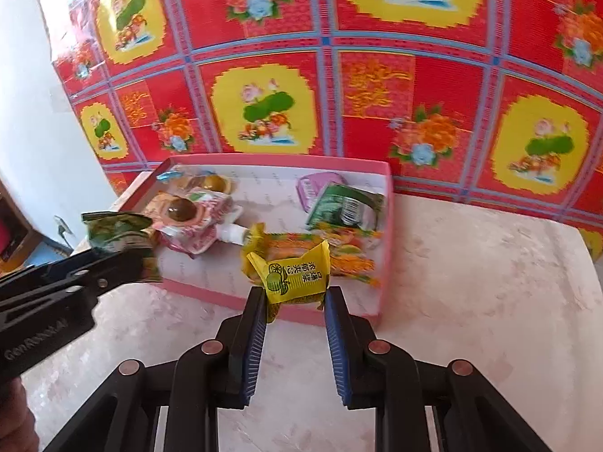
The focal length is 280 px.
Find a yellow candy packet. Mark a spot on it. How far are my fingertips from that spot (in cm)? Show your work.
Where the fingertips would meet: pixel (300, 299), depth ≈ 12.9 cm
Yellow candy packet: pixel (298, 279), depth ≈ 11.7 cm
Forward = object depth - fingertip depth = 11.7 - 12.9 = -1.2 cm
Right of the fingertips ≈ -0.1 cm
Down from the fingertips ≈ -1.2 cm
Straight-line distance = √(forward² + right² + down²) = √((-1.2)² + (-0.1)² + (-1.2)²) = 1.7 cm
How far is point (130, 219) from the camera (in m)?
0.167
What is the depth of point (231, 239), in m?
0.230
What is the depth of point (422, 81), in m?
0.197
